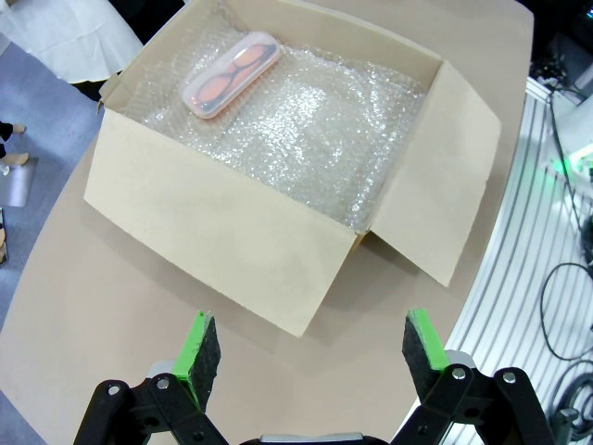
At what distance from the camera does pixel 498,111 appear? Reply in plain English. Measured from the camera, pixel 498,111 is 443 millimeters away.
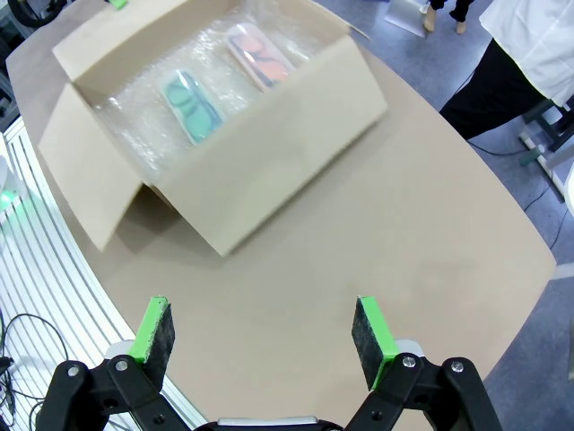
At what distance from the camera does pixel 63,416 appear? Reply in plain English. Measured from the camera, pixel 63,416 is 60 millimeters away.
